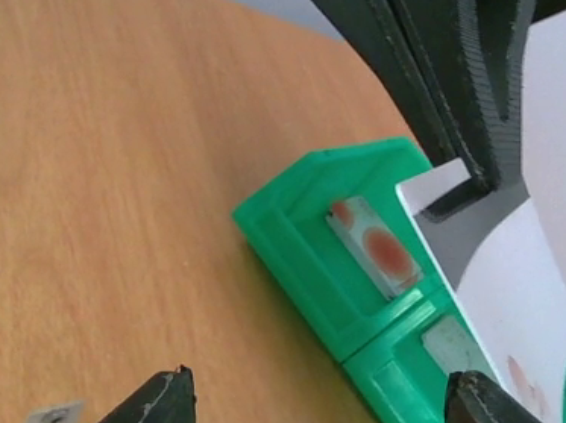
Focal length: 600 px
<question>please estimate depth for the spot at 58,178</question>
<answer>36.8 cm</answer>
<question>From the camera's point of view, is the spot at 72,250 or the spot at 528,338 farther away?</question>
<answer>the spot at 72,250</answer>
<question>Is the spot at 138,281 more than 10 cm from where the picture was taken?</question>
<answer>yes</answer>
<question>What's the camera depth reading for the spot at 419,370?</question>
<answer>43.4 cm</answer>
<question>Depth estimate for the spot at 557,2, please.</question>
<answer>19.7 cm</answer>
<question>How far does the camera sit from the spot at 483,402?</question>
<answer>8.0 cm</answer>
